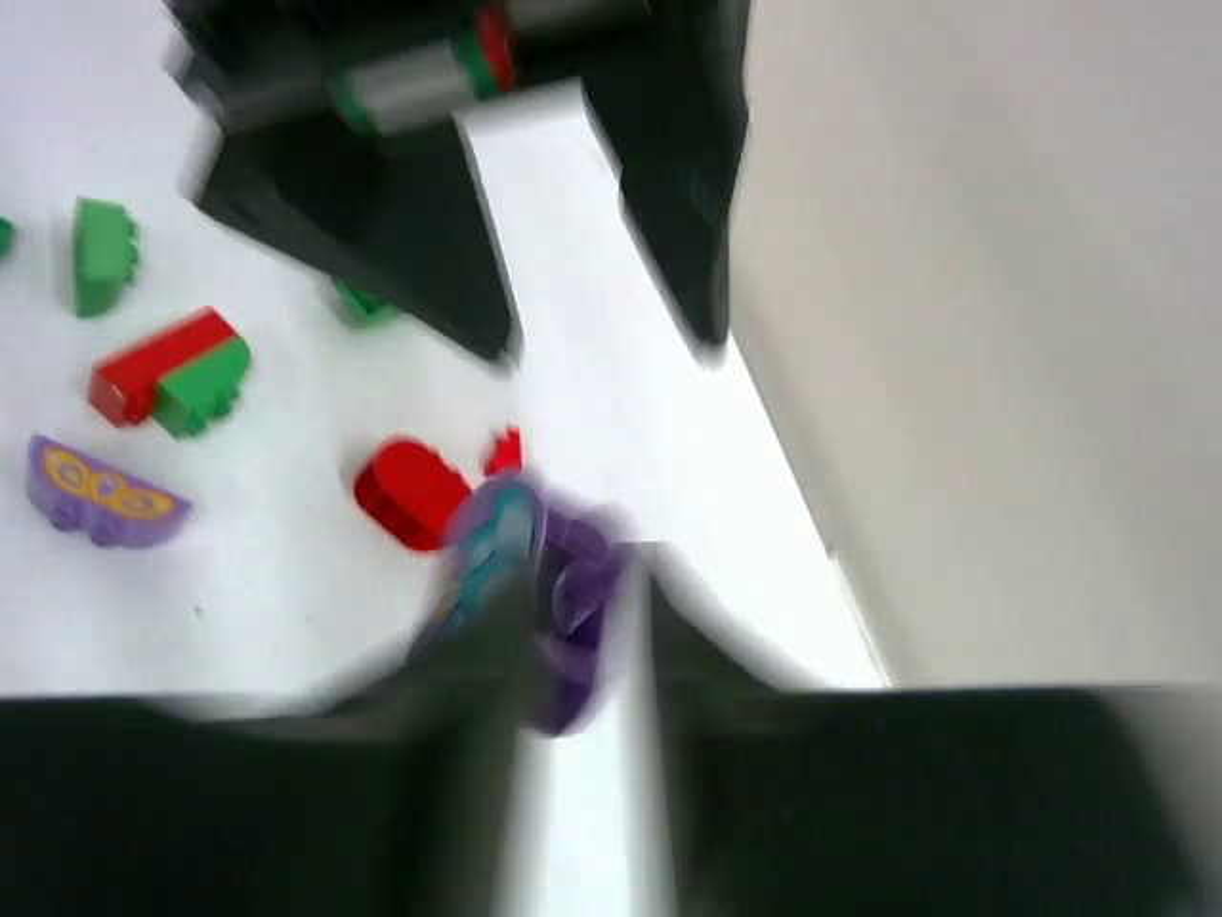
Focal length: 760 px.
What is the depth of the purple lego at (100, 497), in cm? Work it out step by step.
Real size ≈ 2.9 cm
Endpoints: (85, 530), (113, 469)
Size in the image = √((113 - 85)² + (530 - 469)²) = 67 px
Distance from the camera = focal length · real size / size in the image = 760 · 2.9 / 67 = 32.9 cm
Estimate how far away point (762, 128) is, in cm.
70.1
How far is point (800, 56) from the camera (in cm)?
66.6
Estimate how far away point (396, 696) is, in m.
0.077
